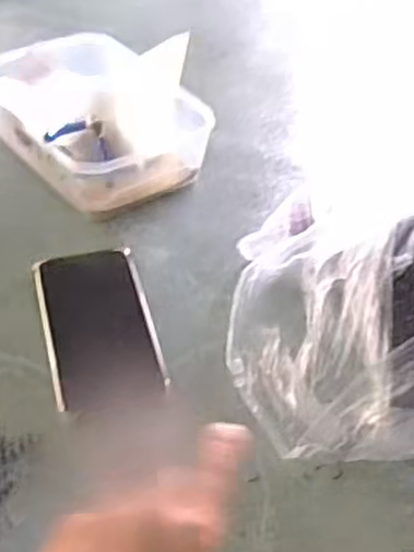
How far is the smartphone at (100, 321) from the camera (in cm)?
58.0
